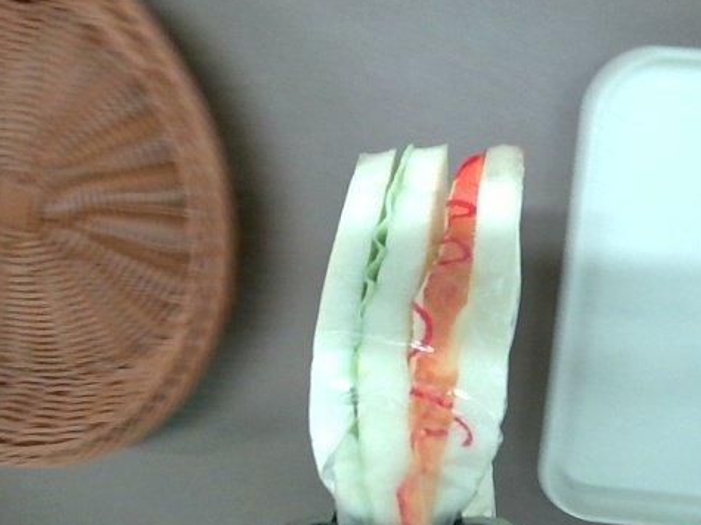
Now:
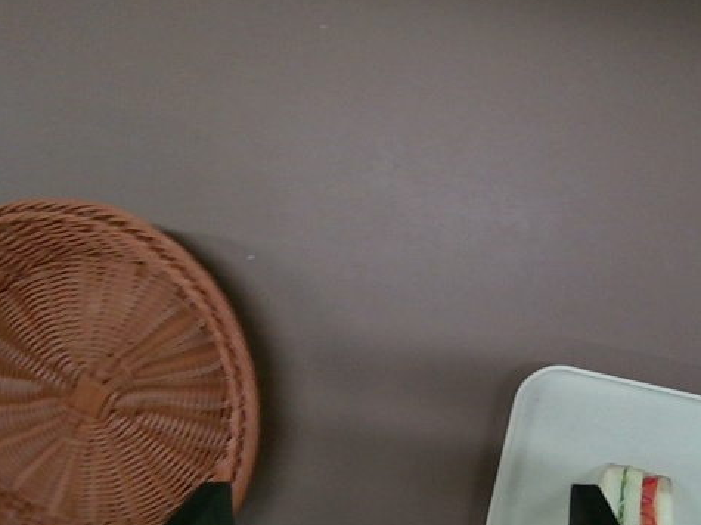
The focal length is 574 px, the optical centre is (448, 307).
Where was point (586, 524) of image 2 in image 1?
on the gripper
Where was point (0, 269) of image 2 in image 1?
out of view
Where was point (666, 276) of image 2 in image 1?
out of view
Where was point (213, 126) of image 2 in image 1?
out of view
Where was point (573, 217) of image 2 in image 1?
out of view
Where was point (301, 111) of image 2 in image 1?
out of view
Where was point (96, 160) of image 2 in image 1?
out of view
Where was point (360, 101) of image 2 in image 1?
out of view
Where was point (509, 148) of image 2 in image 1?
out of view
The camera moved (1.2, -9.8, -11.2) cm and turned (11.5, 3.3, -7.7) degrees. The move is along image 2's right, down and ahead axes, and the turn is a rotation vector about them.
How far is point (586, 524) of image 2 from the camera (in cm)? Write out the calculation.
Same point in image 1: it moves with the camera, so can't triangulate
Depth ≈ 12.5 cm
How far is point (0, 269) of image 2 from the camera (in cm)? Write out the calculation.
Same point in image 1: out of view, so can't triangulate
Depth ≈ 42.6 cm
